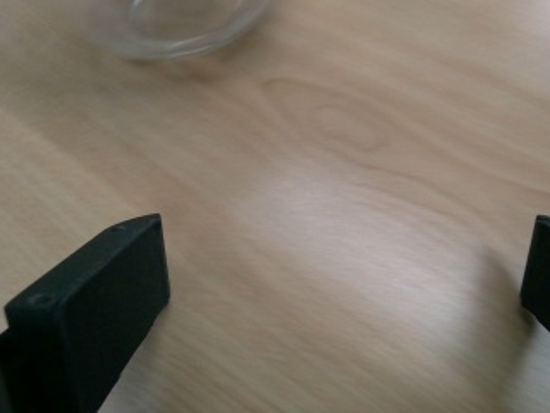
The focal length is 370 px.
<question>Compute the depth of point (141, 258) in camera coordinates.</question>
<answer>approximately 7.6 centimetres</answer>
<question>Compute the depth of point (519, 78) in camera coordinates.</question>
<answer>approximately 12.1 centimetres</answer>
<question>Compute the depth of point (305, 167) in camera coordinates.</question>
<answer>approximately 11.4 centimetres</answer>
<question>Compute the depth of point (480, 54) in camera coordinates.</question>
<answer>approximately 12.7 centimetres</answer>
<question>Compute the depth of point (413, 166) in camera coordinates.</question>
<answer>approximately 11.1 centimetres</answer>
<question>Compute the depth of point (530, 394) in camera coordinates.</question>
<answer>approximately 8.2 centimetres</answer>
